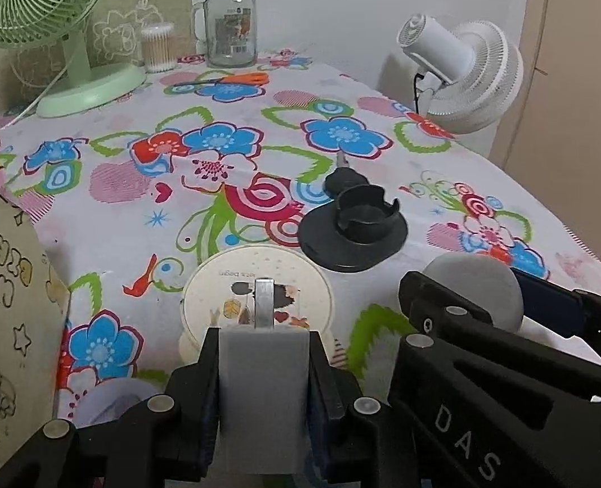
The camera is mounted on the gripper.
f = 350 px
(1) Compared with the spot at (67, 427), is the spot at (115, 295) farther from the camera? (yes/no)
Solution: Yes.
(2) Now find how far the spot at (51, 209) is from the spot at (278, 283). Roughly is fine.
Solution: 186 mm.
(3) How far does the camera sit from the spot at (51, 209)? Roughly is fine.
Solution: 210 mm.
